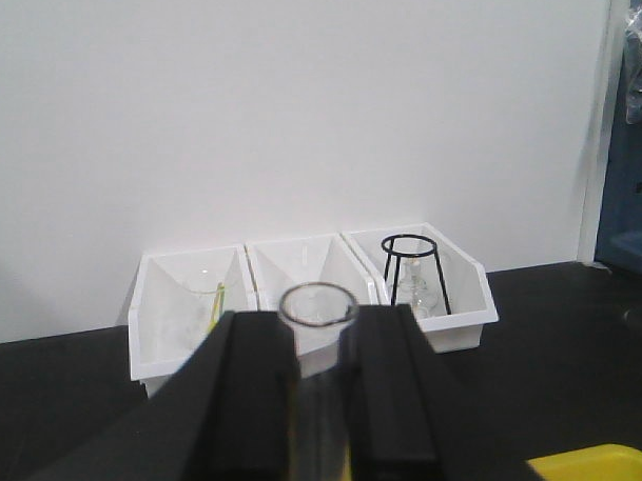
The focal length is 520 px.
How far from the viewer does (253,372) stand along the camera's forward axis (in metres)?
0.094

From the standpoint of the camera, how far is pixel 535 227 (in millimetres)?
950

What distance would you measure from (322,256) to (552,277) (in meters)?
0.414

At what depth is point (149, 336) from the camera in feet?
2.170

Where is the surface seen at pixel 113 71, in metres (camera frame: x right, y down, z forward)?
(-0.280, -0.229, 0.693)

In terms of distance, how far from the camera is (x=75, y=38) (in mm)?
669

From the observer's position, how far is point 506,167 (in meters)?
0.892

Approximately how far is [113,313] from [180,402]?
2.615 ft

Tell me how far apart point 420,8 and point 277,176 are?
0.327m

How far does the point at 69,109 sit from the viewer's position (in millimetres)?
697

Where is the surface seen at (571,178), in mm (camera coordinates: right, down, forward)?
(444, -111, 931)

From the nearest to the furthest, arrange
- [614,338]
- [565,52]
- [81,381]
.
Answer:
[81,381]
[614,338]
[565,52]

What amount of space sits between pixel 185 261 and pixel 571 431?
0.556 meters

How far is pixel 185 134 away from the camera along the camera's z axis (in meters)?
0.745

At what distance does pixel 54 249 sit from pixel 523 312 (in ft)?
2.334

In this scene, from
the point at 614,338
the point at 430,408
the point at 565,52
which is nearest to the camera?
the point at 430,408

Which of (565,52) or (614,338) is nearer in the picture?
(614,338)

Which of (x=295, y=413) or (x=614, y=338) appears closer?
(x=295, y=413)

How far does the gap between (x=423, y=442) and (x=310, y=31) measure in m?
0.739

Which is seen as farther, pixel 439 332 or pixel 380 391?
pixel 439 332

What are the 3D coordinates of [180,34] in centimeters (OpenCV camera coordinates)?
(-19.1, -28.1, 69.6)

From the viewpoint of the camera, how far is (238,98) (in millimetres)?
745

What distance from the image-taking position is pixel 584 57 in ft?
2.798
